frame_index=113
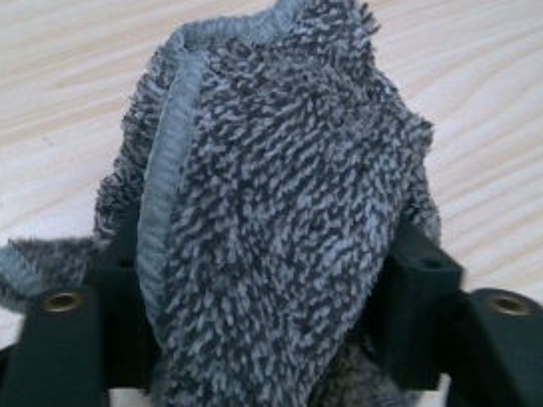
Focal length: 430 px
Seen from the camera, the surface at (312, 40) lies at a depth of 9.1 cm.
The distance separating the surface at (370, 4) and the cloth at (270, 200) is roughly 16.3 cm.
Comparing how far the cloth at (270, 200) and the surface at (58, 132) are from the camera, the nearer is the cloth at (270, 200).
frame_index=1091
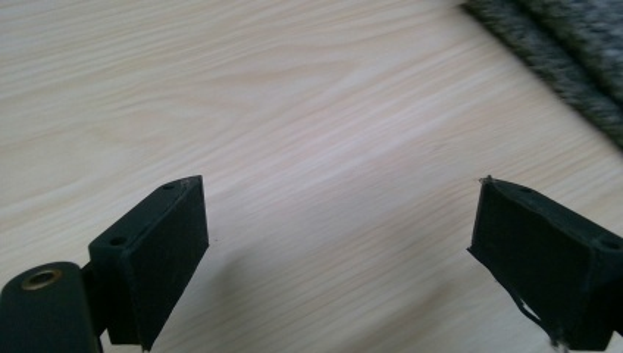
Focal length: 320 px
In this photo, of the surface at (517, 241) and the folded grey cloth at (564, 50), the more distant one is the folded grey cloth at (564, 50).
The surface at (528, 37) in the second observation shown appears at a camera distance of 16.0 cm.
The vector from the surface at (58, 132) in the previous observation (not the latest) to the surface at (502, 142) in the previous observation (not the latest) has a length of 16.5 cm.
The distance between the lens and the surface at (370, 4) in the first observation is 20.2 cm.
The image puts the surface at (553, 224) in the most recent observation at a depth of 6.6 cm.
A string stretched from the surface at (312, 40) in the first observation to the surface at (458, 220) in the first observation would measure 9.1 cm.
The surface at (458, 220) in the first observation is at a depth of 15.3 cm.
